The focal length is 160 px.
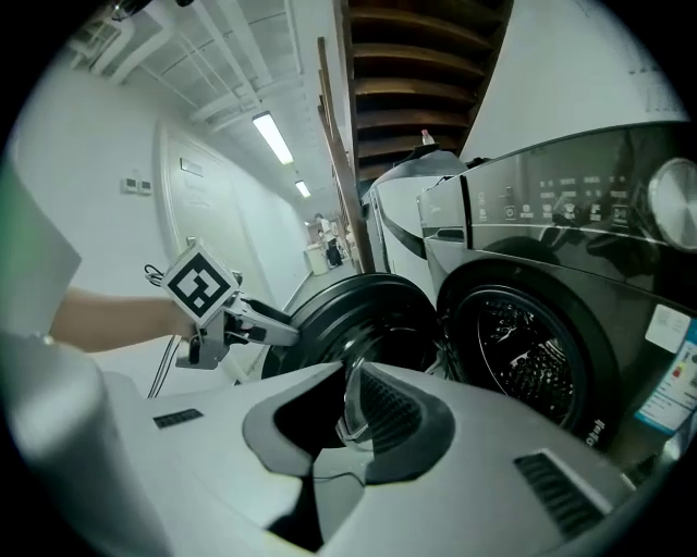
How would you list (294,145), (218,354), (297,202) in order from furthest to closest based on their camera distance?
(297,202)
(294,145)
(218,354)

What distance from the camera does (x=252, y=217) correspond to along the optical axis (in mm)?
2093

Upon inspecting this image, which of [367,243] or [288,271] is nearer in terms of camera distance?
[367,243]

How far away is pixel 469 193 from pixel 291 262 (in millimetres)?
3517

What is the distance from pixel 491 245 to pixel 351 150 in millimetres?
1643

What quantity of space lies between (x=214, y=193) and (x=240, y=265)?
2.743 feet

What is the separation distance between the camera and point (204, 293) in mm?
136

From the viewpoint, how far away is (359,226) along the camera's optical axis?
69.54 inches

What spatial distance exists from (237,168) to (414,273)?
2.706m

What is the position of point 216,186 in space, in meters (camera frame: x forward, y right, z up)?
(1.335, -1.434, 1.022)

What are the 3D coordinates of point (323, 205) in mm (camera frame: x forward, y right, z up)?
(4476, -742, 2209)

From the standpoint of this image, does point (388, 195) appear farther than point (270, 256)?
No

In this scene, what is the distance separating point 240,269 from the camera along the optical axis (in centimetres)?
158.9

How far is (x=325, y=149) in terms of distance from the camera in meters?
2.821

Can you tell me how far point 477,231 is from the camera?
0.777ft

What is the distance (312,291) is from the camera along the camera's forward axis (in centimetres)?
339.5

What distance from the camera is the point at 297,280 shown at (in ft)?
11.787

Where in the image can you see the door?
(328, 317)
